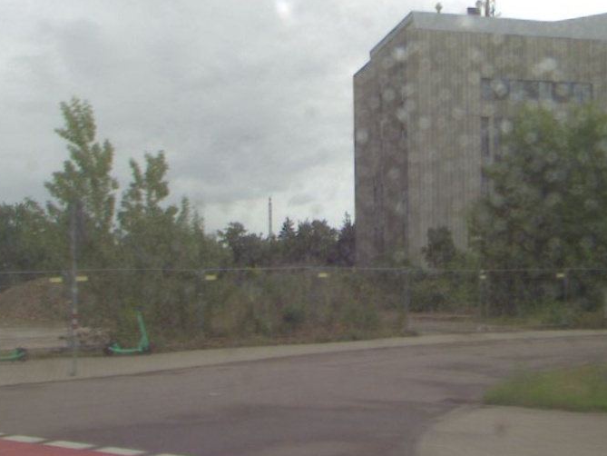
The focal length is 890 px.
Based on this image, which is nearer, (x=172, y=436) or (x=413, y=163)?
(x=172, y=436)

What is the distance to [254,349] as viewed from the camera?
2227 centimetres

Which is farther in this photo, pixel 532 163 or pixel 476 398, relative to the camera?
pixel 532 163

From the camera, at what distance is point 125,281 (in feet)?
77.5

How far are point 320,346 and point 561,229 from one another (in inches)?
559

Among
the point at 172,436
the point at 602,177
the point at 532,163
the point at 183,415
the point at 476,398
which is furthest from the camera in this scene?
the point at 532,163

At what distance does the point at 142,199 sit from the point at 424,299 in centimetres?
3784

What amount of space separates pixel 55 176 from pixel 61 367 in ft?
25.3

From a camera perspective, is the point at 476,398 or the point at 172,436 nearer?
the point at 172,436

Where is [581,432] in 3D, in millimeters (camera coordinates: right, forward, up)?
(2966, 9343, -2098)

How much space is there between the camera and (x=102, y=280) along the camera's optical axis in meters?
23.4

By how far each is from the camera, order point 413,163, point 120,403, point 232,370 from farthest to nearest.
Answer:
point 413,163, point 232,370, point 120,403

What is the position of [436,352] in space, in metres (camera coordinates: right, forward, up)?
(3.13, 20.64, -2.80)

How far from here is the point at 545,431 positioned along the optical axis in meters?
9.46

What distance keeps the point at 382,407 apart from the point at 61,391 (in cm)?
527

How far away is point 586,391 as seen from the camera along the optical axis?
11.5 meters

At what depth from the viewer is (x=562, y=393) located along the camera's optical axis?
11652mm

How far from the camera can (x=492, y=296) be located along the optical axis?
3504 cm

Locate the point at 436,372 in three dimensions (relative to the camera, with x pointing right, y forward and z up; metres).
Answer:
(2.44, 16.06, -2.53)

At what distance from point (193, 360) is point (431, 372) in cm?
613

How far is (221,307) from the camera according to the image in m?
24.7

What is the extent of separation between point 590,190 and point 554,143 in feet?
7.41

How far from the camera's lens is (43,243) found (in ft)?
74.1
